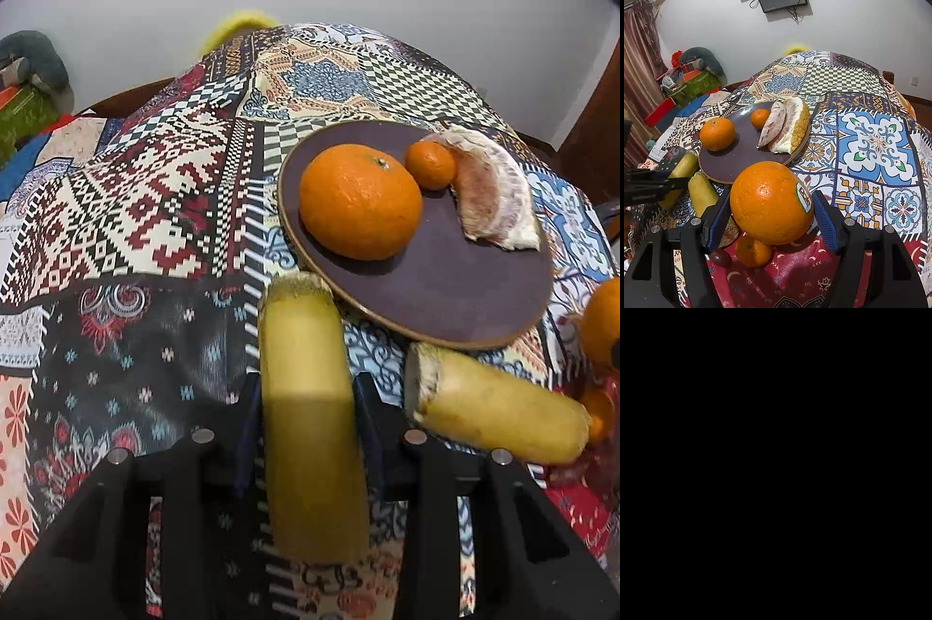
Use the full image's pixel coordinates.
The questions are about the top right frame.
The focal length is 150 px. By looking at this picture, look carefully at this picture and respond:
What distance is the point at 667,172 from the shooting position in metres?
0.206

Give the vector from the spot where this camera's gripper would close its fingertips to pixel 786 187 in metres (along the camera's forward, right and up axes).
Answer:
(-0.035, 0.010, 0.018)

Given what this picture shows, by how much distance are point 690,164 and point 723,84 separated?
172.7 centimetres

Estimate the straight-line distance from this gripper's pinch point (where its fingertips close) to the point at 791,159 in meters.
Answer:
0.067

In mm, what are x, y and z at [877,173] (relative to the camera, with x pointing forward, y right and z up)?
(159, 130, -25)

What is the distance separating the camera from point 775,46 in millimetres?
1132

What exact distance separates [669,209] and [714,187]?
0.318 ft

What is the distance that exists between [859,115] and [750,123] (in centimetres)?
20.2

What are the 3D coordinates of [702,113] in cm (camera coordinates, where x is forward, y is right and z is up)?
(35.8, -20.8, 11.3)

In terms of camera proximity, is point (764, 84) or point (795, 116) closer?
point (795, 116)

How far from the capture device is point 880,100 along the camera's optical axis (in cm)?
27.3

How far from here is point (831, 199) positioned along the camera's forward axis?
143mm

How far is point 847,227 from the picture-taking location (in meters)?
0.068

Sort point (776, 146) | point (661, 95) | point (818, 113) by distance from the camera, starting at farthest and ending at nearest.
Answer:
point (661, 95)
point (818, 113)
point (776, 146)

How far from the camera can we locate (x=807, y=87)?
392 mm

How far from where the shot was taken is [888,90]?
34.1 centimetres

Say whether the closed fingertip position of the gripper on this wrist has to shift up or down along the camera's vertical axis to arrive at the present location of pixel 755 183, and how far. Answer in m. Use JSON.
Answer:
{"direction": "up", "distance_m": 0.020}

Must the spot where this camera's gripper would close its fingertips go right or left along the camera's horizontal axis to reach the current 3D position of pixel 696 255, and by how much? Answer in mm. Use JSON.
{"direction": "left", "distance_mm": 31}

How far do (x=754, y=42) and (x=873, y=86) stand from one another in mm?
1303

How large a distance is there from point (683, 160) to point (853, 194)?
26.0 centimetres

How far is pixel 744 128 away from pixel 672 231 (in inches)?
9.16

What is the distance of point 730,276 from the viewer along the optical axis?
0.103 metres

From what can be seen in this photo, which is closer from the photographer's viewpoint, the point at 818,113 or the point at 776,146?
the point at 776,146

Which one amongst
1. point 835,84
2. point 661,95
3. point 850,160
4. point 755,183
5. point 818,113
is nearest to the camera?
point 755,183

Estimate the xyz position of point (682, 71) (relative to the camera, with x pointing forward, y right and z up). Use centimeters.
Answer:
(123.1, -109.3, 97.5)

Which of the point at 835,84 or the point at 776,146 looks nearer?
the point at 776,146

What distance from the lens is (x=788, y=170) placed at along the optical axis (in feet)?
0.352
